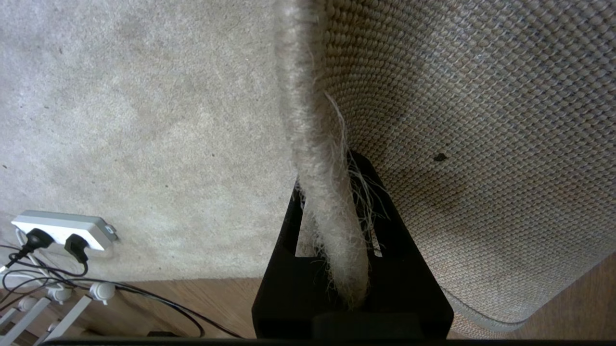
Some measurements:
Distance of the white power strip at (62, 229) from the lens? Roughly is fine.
54 centimeters.
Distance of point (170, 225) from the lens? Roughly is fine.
49 centimeters.
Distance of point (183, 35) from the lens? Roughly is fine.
27 centimeters.
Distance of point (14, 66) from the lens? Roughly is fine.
35 centimeters.
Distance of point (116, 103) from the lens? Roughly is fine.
35 centimeters.
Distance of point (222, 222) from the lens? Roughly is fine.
45 centimeters.
